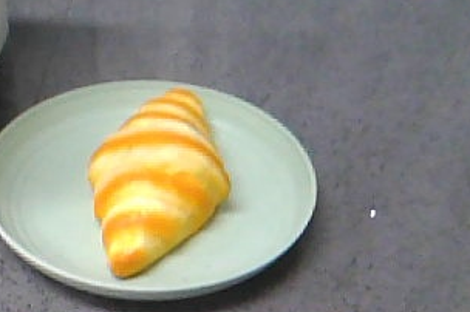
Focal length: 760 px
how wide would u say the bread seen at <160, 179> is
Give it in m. 0.075 metres.
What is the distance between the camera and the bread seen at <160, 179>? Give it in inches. 16.4 inches.
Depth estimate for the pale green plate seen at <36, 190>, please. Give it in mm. 466 millimetres.
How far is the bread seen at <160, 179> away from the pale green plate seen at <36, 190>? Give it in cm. 8.9 centimetres.
